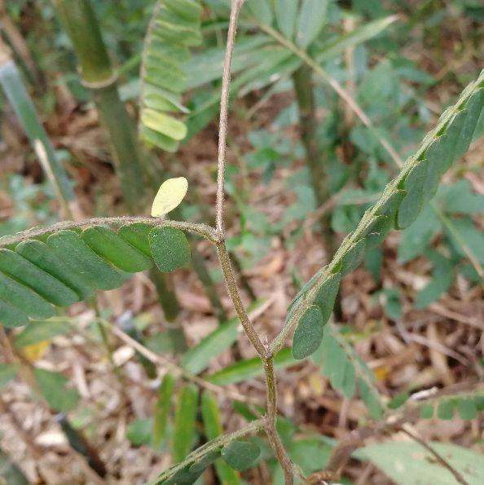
Prompt: Before I do anything, I need to know how wide the plant stem at column 238, row 299 is.
Response: 0.3 centimeters

Prompt: Could you figure out which of the plant stem at column 238, row 299 and the thin branch at column 173, row 366 is farther away?
Options: the plant stem | the thin branch
Response: the thin branch

Prompt: What's the distance to the green leaflet at column 213, row 434 from the camera position?
Options: 115.8 centimeters | 231.6 centimeters | 57.9 centimeters
Response: 57.9 centimeters

Prompt: I want to know how far the plant stem at column 238, row 299 is from the thin branch at column 173, row 366.
Options: 11.1 centimeters | 24.2 centimeters
Response: 24.2 centimeters

